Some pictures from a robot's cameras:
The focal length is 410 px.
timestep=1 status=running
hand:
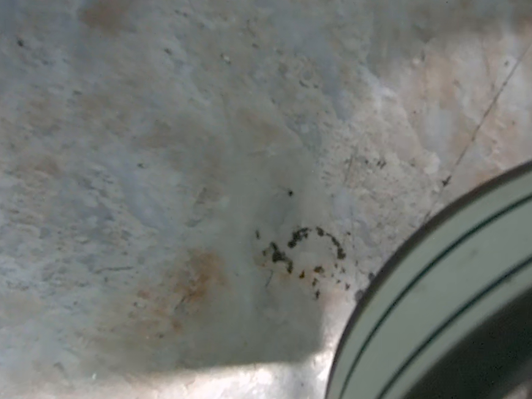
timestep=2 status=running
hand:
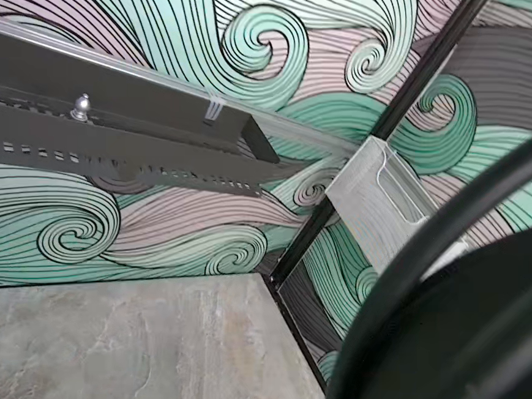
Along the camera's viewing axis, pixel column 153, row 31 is 57 centimeters out.
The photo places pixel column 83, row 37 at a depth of 55 centimeters.
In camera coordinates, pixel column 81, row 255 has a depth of 78 centimeters.
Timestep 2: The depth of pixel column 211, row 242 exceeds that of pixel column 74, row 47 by 37 centimeters.
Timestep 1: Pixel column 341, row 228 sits 11 centimeters from the camera.
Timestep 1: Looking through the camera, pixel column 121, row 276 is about 11 centimeters away.
